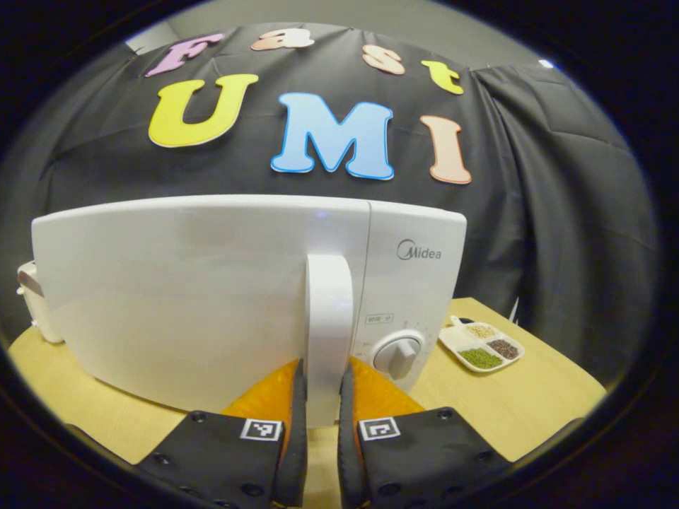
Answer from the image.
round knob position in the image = (398,352)
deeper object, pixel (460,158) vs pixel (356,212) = Pixel (460,158)
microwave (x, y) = (207,296)
